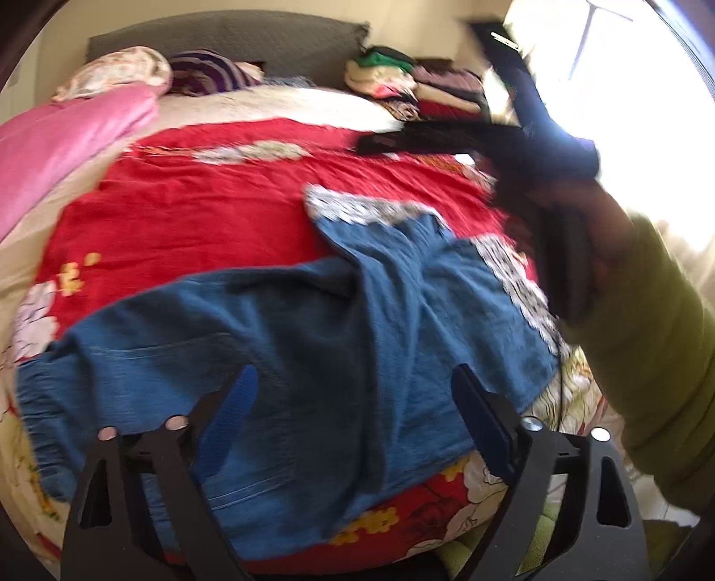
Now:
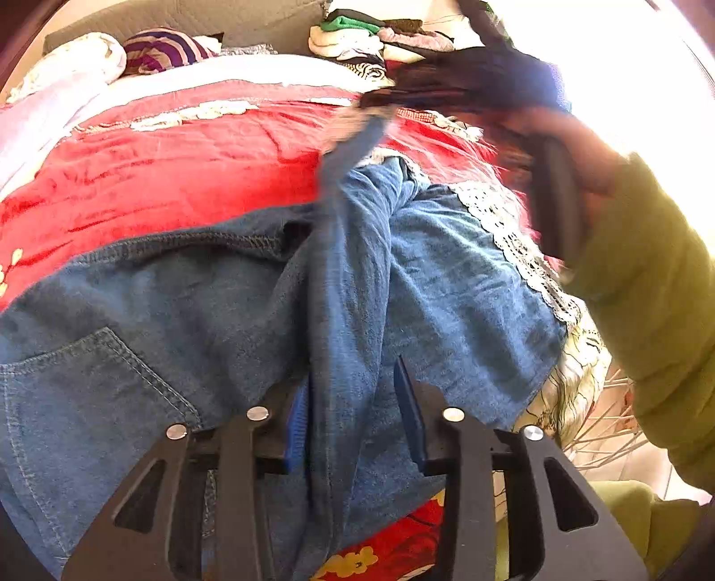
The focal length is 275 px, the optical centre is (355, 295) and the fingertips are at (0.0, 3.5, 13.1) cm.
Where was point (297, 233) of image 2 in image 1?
[358, 278]
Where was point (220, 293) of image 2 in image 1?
[306, 318]
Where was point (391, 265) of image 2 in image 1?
[421, 303]
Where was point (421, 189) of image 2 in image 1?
[448, 244]
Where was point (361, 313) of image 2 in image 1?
[403, 338]
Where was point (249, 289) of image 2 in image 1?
[327, 317]
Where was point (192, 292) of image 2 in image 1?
[284, 314]
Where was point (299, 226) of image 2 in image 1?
[359, 272]
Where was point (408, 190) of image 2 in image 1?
[437, 244]
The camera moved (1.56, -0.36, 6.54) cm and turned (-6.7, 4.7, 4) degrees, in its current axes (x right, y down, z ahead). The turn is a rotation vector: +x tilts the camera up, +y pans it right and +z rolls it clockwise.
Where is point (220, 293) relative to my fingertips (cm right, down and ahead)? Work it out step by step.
In image 1: (306, 318)
Lens distortion: too large to triangulate
Depth ≈ 12.0 cm
Right of the camera ≈ -6.4 cm
Down from the camera ≈ -0.1 cm
Offset = (right, down, depth) - fingertips = (-6.4, -0.1, 12.0) - (0.0, 3.5, 13.1) = (-6.4, -3.6, -1.1) cm
Between the fingers? no
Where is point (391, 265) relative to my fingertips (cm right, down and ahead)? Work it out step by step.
In image 1: (421, 303)
Lens distortion: small
With the camera's turn undone = (421, 303) rotated by (6.7, -4.7, -4) degrees = (397, 267)
Parallax in x = 397 - 391 = 6 px, too small to triangulate
Depth ≈ 17.2 cm
Right of the camera = (x - centre x) * depth / focal length = (391 - 355) * 17.2 / 275 = 2.3 cm
Down from the camera = (y - centre y) * depth / focal length = (265 - 295) * 17.2 / 275 = -1.9 cm
Offset = (right, down, depth) - fingertips = (2.3, -1.9, 17.2) - (0.0, 3.5, 13.1) = (2.3, -5.4, 4.1) cm
Between the fingers? no
